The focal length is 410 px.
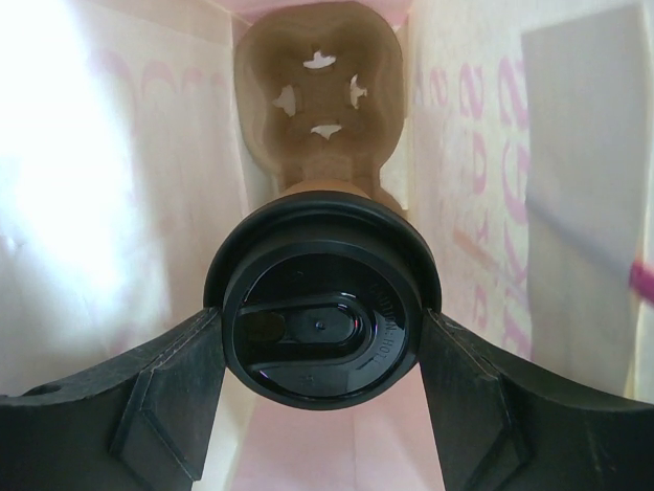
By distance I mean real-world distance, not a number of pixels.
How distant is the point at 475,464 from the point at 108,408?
72 mm

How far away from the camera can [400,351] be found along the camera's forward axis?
5.71 inches

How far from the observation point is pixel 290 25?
25.5cm

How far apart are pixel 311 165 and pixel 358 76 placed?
6.7cm

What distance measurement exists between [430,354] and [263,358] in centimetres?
5.8

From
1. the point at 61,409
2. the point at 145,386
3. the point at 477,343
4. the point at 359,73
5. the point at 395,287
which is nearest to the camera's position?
the point at 61,409

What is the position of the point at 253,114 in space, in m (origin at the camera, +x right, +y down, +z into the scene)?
(-0.048, -0.086, 0.268)

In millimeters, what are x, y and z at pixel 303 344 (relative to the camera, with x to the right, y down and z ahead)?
(-8, 35, 146)

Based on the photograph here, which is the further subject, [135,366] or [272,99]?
[272,99]

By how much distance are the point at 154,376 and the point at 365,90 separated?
0.24m

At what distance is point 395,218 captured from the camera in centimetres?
13.8

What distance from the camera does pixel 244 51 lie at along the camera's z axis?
0.26 metres

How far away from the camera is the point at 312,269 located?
0.448 feet

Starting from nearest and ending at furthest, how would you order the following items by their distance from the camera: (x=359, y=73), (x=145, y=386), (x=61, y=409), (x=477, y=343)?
(x=61, y=409), (x=145, y=386), (x=477, y=343), (x=359, y=73)

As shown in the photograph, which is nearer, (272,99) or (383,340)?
(383,340)

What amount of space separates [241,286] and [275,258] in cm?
1.5

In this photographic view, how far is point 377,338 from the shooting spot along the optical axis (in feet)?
0.47

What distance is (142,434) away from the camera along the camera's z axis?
75 mm

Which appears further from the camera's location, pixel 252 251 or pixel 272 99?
pixel 272 99

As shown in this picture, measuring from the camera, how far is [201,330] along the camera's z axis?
0.369 ft

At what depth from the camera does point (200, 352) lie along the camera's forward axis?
0.11m

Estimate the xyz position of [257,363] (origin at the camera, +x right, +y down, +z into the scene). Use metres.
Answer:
(-0.024, 0.041, 0.144)

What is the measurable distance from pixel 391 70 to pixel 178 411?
0.750ft
